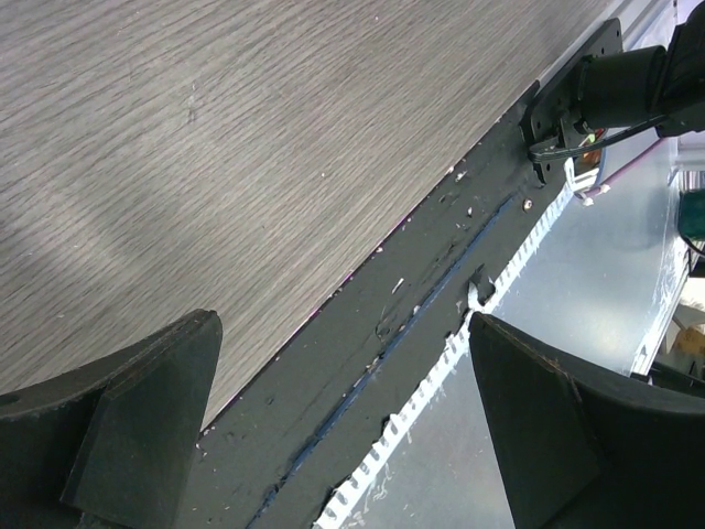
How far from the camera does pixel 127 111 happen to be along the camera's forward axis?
0.163 metres

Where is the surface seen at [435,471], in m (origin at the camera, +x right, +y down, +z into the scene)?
(0.064, 0.159, 0.336)

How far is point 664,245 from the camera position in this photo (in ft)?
2.241

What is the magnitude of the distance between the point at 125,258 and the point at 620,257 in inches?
22.88

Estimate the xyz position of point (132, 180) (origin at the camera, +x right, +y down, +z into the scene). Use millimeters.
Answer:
(-86, -34, 168)

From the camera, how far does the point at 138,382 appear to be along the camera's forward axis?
0.090 meters

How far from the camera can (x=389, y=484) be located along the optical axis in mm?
300

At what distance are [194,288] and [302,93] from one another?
0.107 metres

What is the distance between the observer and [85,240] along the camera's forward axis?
160 millimetres

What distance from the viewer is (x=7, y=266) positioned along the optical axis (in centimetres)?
14.6

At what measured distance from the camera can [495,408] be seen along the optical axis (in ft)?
0.404

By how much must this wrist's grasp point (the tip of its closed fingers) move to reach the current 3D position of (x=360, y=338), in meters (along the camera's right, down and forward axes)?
(0.008, 0.025, 0.114)

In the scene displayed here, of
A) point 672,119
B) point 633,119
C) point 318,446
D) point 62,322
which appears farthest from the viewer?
point 633,119

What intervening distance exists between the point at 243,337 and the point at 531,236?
0.922ft

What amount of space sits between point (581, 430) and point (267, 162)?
0.562 ft

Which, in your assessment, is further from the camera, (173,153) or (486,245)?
(486,245)

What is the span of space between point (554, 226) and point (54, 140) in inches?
15.70

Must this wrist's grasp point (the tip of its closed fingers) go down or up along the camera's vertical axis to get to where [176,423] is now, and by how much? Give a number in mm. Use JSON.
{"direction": "down", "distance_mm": 22}

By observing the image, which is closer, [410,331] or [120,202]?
[120,202]

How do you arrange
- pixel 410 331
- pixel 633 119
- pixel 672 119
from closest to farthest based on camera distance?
pixel 410 331, pixel 672 119, pixel 633 119

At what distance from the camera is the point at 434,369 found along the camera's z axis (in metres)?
0.316

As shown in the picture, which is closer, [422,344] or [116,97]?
[116,97]

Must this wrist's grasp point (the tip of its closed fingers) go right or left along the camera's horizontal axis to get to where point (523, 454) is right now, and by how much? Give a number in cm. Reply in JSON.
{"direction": "right", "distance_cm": 4.5}

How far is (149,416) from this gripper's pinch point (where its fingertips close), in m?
0.070

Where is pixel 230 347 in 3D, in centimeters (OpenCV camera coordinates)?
(-5.9, 3.9, 20.7)

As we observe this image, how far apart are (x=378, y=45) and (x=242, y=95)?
9.2cm

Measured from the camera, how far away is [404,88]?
0.848 ft
